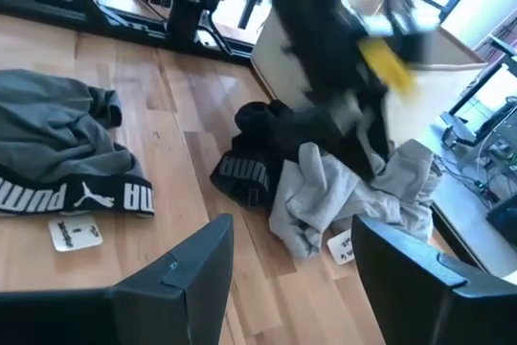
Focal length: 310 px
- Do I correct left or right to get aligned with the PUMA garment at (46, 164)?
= left
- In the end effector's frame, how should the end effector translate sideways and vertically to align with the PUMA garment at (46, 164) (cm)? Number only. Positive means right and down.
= (-22.0, 3.7)
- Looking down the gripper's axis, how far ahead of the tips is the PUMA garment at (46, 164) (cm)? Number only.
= 17.7
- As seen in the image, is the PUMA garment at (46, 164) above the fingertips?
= yes
